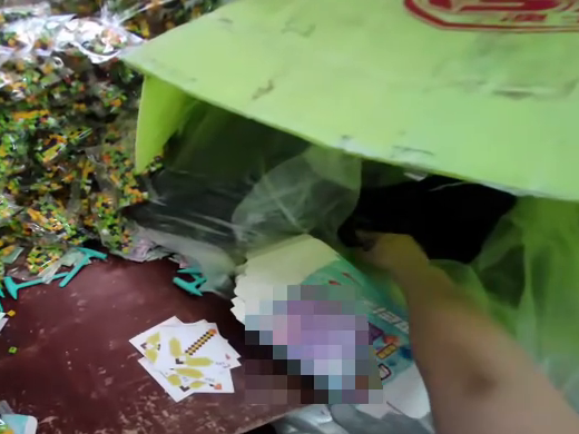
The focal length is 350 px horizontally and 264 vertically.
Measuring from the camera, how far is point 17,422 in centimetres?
28.1

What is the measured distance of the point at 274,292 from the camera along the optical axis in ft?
1.745

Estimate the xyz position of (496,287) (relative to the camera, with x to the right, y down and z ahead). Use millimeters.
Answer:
(274, 146, 678)

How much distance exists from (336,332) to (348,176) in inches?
10.98

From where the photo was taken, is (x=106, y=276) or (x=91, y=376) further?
(x=106, y=276)

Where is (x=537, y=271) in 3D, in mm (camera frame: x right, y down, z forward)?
(287, 104, 627)

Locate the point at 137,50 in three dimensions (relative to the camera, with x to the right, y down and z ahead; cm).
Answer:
(-16.2, -24.4, 41.8)

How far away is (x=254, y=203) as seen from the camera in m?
0.593

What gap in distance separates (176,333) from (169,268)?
0.162 metres

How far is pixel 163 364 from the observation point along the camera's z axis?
44.2cm

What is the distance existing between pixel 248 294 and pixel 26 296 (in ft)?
1.169

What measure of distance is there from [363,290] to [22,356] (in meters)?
0.505

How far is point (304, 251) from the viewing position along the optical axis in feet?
2.013

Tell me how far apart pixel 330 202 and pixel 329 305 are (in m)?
0.198

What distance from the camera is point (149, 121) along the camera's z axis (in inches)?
18.76

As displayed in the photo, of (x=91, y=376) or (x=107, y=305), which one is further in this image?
(x=107, y=305)

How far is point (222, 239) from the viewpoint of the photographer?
60.3 centimetres

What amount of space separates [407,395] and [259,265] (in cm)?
27.5

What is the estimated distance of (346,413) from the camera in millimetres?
574

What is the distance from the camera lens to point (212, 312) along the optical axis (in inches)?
21.12
